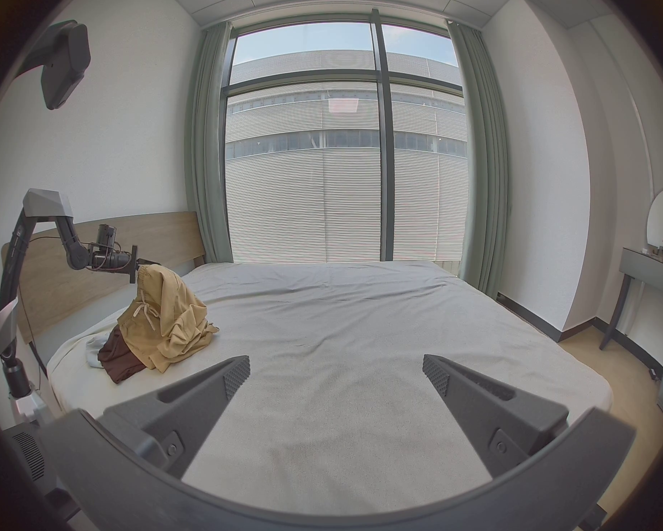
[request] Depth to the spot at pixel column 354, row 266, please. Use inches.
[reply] 53.0 in
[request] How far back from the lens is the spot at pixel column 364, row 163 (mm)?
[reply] 1436 mm
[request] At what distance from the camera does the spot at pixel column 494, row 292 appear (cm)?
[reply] 137.0 cm
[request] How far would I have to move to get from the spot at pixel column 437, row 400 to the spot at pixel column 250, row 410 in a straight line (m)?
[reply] 0.407 m
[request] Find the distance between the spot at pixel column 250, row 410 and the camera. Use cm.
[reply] 32.5 cm
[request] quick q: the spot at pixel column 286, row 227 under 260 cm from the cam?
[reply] yes
